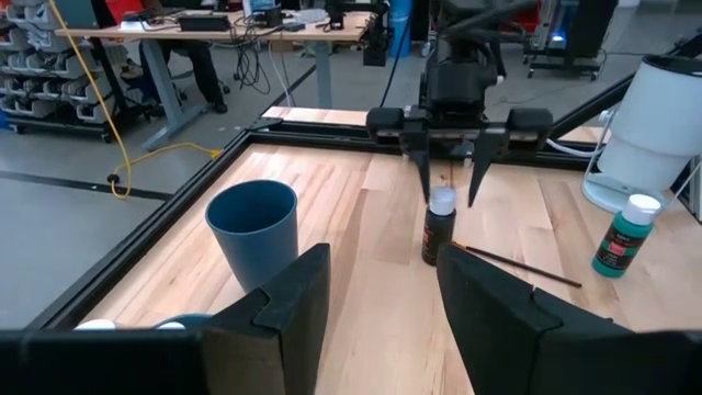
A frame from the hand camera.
(1) Filling the blank in 'the dark blue round cup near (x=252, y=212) is to the ___ of the teal paint bottle near (x=627, y=234)', which word makes it false, right or left?
Solution: Right
(2) To reach the teal paint bottle near (x=627, y=234) starting at the dark blue round cup, which would be the wrong way to move in the image, left or right?
Solution: Left
